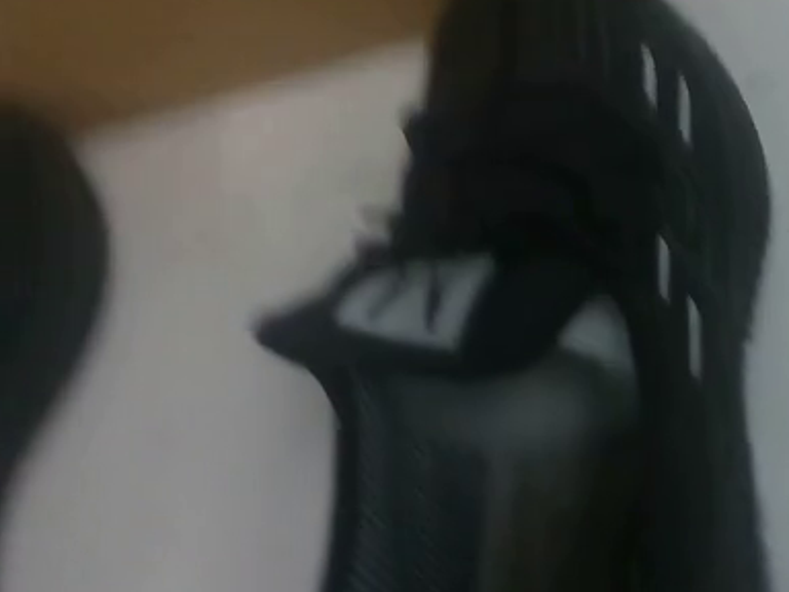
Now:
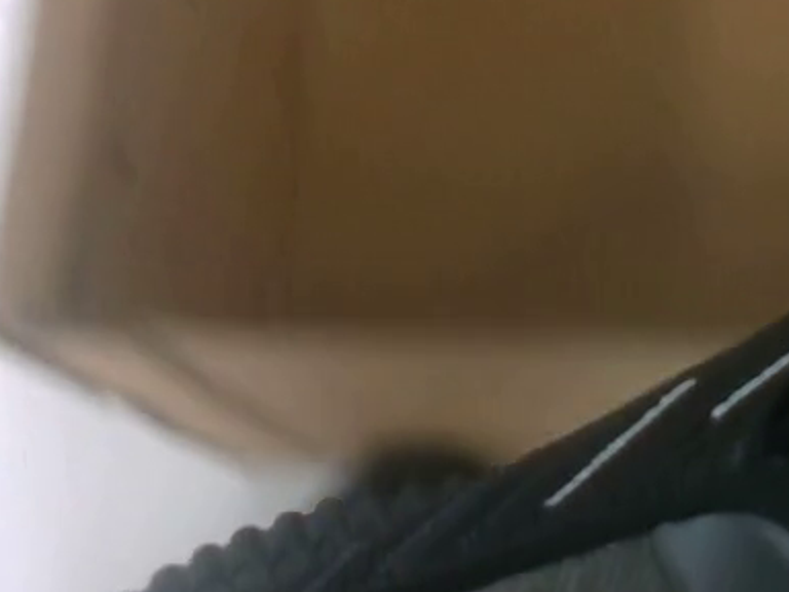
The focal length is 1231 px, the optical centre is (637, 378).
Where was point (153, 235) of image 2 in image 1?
out of view
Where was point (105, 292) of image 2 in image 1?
out of view
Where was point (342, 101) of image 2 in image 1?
out of view
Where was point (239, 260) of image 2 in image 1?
out of view
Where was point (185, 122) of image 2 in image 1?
out of view
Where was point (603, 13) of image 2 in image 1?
out of view
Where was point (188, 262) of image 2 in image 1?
out of view
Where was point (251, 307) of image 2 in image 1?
out of view
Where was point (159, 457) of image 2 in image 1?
out of view
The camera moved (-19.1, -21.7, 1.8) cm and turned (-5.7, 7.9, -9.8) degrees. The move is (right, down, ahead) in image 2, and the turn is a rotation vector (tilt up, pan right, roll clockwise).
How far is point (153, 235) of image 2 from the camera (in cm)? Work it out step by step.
Same point in image 1: out of view, so can't triangulate
Depth ≈ 33.6 cm
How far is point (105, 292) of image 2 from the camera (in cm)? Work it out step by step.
Same point in image 1: out of view, so can't triangulate
Depth ≈ 31.2 cm
